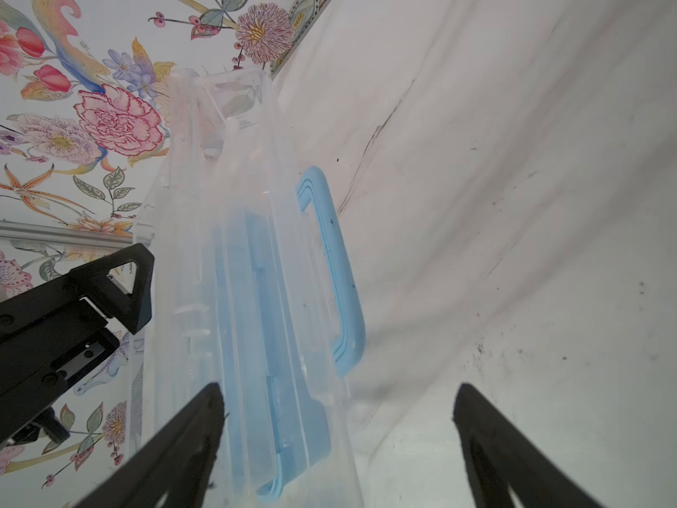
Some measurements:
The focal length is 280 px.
<question>How far does the spot at (521, 122) lie from the point of view of this shot? Reply in plain English.</question>
<answer>19.9 centimetres.</answer>
<question>How far off is the spot at (582, 45) from whoever took this picture? Reply in plain English.</question>
<answer>It's about 17.8 centimetres away.</answer>
<question>What's the z-distance of the spot at (513, 88) from the camera? Reply in plain English.</question>
<answer>20.4 centimetres.</answer>
<question>Note to self: check how much farther the spot at (39, 196) is from the camera than the spot at (335, 34). Reply in plain English.</question>
<answer>Depth difference is 27.9 centimetres.</answer>
